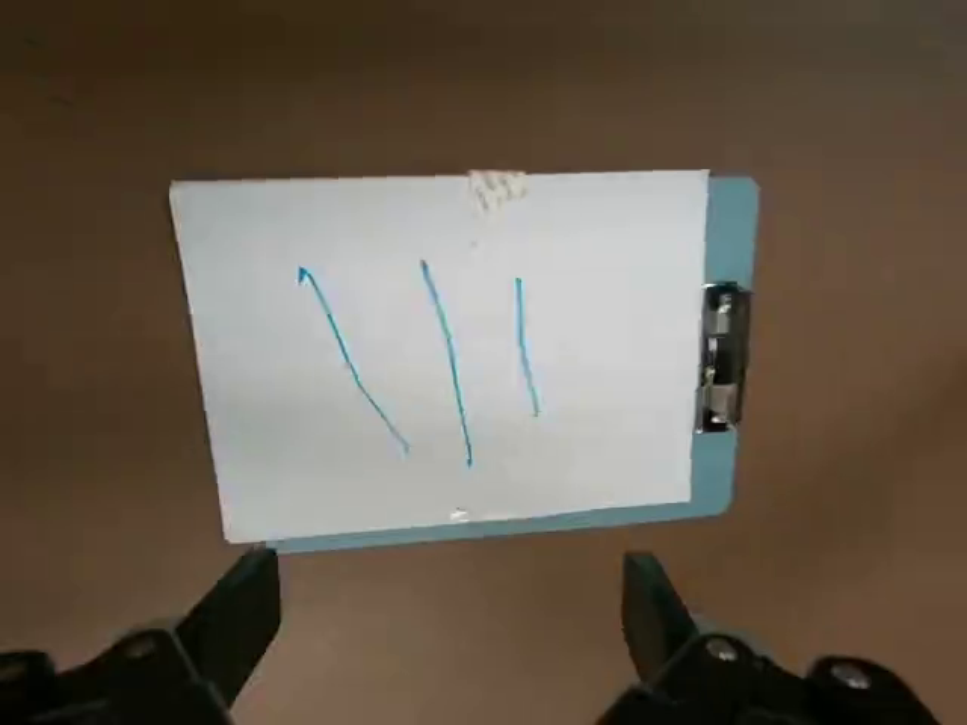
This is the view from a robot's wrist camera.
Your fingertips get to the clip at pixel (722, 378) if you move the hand 15.7 cm right, 1.7 cm up and 22.8 cm forward.
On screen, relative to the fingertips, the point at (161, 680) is lower.
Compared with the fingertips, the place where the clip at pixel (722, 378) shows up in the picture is higher.
